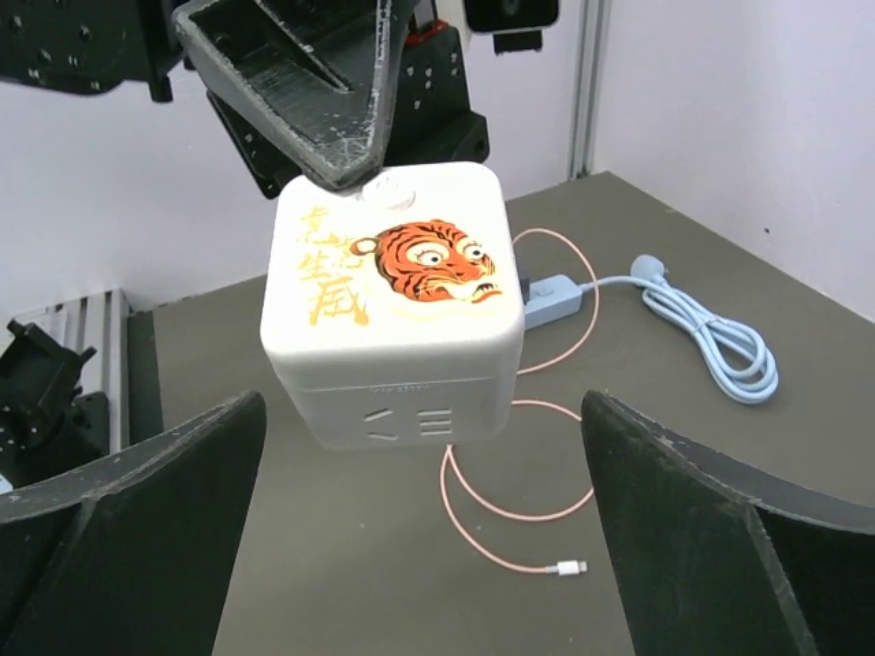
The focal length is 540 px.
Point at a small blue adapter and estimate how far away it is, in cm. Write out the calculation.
Pixel: (553, 293)
Edge pixels: (544, 281), (557, 318)
Span in the image = √((557 − 544)² + (318 − 281)²) = 39 px
Physical span ≈ 4.5 cm
Depth = focal length × physical span ÷ span in the image = 540 × 4.5 ÷ 39 = 62.3 cm
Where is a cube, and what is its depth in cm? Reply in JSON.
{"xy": [394, 308], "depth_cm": 11.1}
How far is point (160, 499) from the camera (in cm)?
9.2
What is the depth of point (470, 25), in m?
0.23
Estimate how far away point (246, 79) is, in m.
0.15
